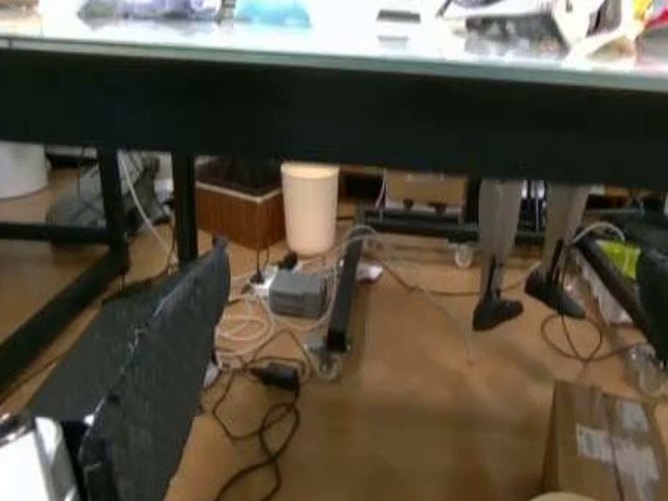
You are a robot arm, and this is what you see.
please estimate depth for the surface at (291, 325)
1. 313 centimetres
2. 163 centimetres

2

What's the length of the vector from the surface at (220, 478) to the surface at (278, 229)?
1. 110 centimetres
2. 70 centimetres

1

Which of the surface at (82, 61) and the surface at (528, 336) is at the greater distance from the camera?
1. the surface at (82, 61)
2. the surface at (528, 336)

2

Please tell me the depth of the surface at (93, 201) as seen from the camera.
1. 87 centimetres
2. 334 centimetres
3. 213 centimetres
4. 136 centimetres

3

I'd like to know which is nearer the camera: the surface at (278, 229) or the surface at (152, 484).
1. the surface at (152, 484)
2. the surface at (278, 229)

1

